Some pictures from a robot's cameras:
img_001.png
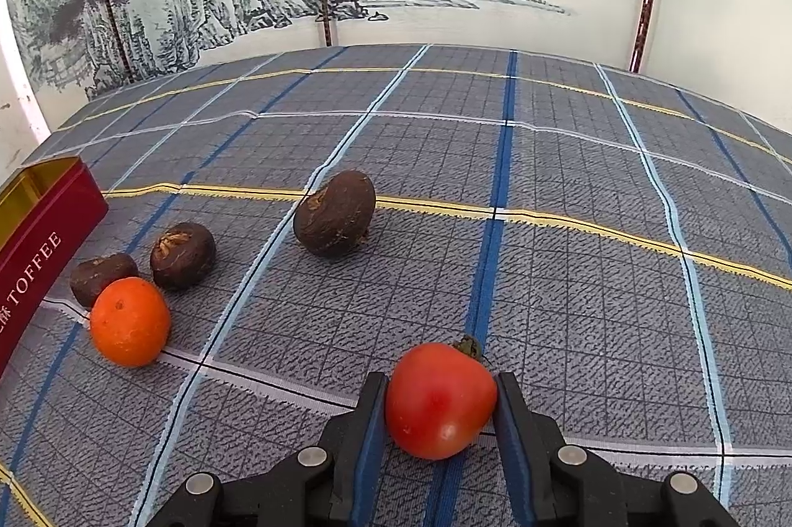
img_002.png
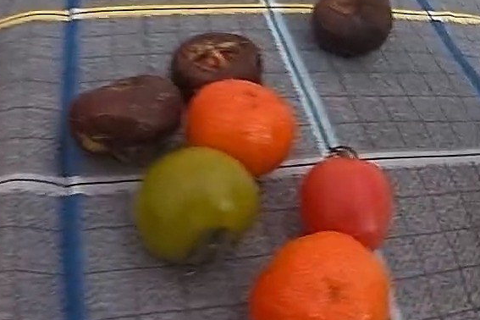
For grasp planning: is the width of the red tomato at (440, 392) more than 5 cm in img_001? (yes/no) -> no
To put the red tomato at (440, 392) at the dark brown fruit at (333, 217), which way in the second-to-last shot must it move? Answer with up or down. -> up
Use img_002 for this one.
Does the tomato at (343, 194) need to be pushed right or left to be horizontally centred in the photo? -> left
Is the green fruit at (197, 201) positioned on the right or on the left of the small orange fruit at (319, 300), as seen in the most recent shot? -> left
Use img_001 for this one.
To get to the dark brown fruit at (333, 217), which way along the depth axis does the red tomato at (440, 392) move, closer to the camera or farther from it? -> farther
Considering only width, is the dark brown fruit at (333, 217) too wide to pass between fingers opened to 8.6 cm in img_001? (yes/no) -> no
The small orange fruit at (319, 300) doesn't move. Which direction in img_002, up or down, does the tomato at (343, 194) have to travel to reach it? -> down
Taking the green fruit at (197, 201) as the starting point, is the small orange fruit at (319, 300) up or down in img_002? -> down
